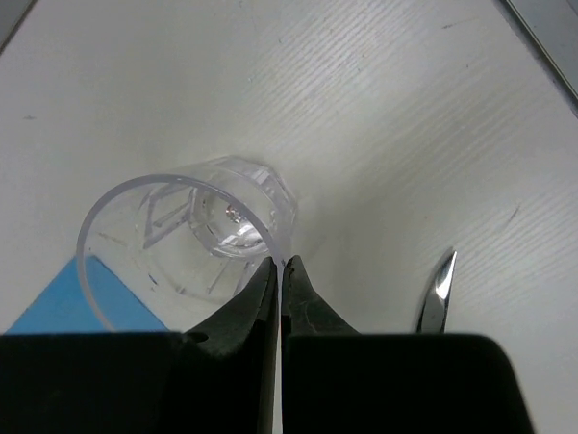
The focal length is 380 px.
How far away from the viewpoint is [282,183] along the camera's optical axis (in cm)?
23.0

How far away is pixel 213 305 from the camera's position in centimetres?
26.0

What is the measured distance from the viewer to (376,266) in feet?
0.764

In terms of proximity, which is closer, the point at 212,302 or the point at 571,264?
the point at 571,264

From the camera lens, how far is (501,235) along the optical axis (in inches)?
8.40

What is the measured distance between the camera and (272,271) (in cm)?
12.6

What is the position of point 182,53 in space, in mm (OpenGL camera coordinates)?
(-62, 95, -221)

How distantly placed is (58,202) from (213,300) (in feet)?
0.417

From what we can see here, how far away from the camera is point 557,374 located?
0.753 ft

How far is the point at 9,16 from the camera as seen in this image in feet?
0.777

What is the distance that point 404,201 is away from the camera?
0.219 meters

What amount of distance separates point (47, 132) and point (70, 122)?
0.019m

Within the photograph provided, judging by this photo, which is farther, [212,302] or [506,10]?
[212,302]

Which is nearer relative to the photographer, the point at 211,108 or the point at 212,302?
the point at 211,108

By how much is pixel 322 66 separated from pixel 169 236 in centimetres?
14.4

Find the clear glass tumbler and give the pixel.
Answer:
[194,233]

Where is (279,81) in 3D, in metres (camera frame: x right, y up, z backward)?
(-0.005, 0.077, -0.215)

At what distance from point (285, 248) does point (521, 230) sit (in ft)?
0.451
